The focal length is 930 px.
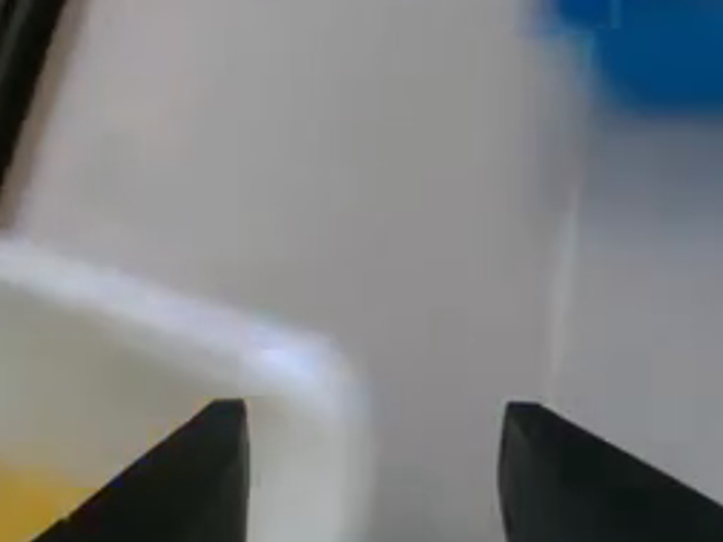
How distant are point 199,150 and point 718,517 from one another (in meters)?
0.267

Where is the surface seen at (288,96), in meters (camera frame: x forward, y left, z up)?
(0.320, 0.026, 0.060)

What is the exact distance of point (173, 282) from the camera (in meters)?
0.304

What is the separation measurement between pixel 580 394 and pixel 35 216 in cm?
20.0

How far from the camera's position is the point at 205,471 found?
3.28 inches

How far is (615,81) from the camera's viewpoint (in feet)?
0.895

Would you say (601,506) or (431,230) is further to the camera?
(431,230)

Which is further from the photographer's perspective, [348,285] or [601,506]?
[348,285]

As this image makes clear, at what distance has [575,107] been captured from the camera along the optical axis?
0.289m

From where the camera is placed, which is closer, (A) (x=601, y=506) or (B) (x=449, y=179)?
(A) (x=601, y=506)

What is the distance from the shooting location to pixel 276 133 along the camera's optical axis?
0.315 m

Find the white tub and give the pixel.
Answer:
(230, 368)

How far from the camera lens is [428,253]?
28.4 centimetres

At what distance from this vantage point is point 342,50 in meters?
0.321

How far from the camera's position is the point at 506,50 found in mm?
303

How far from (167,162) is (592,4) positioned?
15.3 cm

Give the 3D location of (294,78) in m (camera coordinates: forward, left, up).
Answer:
(0.322, 0.024, 0.067)

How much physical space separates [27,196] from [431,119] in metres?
0.151
